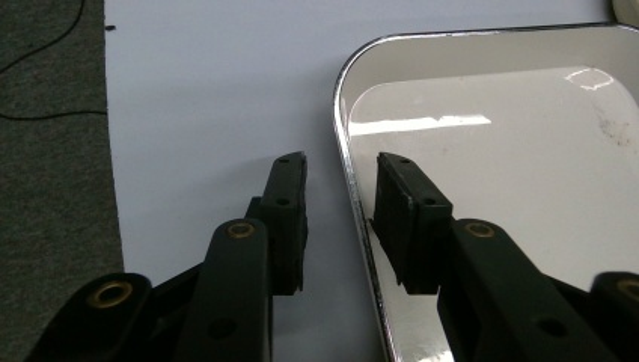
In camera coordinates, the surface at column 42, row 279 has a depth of 678 millimetres.
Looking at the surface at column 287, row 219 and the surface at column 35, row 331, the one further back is the surface at column 35, row 331.
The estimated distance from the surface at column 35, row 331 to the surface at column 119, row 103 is 807 millimetres.
